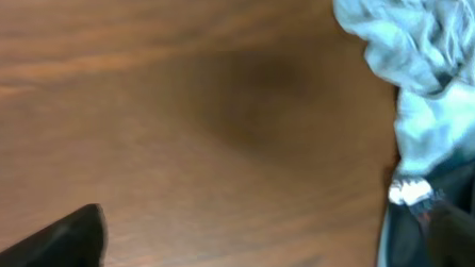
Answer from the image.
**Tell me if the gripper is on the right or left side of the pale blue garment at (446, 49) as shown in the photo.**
left

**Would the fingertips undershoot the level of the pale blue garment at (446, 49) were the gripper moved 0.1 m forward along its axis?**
yes

